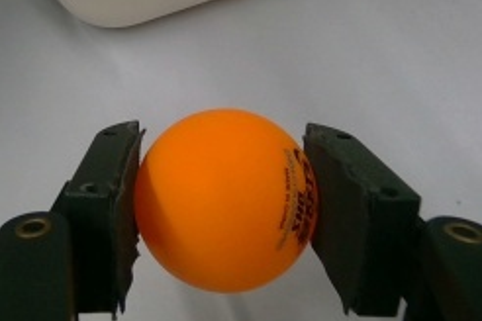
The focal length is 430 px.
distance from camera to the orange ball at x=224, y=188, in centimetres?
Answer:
Around 6.9 centimetres
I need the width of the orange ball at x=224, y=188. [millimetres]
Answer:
Around 32 millimetres
